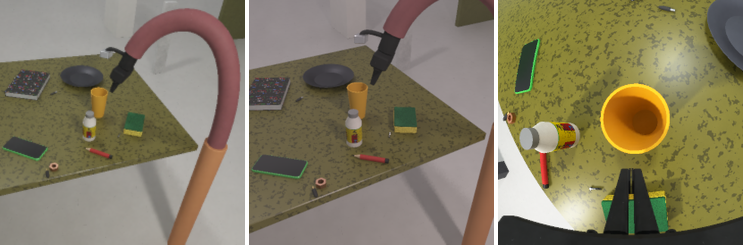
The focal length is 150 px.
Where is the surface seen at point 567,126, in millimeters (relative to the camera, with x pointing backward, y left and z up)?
(-252, 92, -6)

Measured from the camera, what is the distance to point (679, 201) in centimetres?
23.0

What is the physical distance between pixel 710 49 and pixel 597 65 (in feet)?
0.71

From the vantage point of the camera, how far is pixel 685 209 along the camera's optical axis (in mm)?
226

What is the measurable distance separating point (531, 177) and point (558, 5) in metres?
1.41

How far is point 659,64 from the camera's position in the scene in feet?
0.81

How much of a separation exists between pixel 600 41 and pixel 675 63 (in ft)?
0.51

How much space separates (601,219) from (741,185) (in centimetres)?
28.7

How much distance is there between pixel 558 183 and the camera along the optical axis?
0.965 feet

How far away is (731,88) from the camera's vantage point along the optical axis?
21.3cm

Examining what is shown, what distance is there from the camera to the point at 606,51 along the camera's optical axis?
275mm

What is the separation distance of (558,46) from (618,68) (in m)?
0.17

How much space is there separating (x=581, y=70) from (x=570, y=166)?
0.19 metres

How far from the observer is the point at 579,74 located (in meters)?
0.29

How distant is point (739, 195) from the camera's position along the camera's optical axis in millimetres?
199

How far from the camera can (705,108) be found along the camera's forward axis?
0.23m

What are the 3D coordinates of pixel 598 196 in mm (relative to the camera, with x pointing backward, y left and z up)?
(-269, 45, -142)

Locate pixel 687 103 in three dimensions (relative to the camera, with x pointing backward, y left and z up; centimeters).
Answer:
(-23.4, -11.0, 3.3)
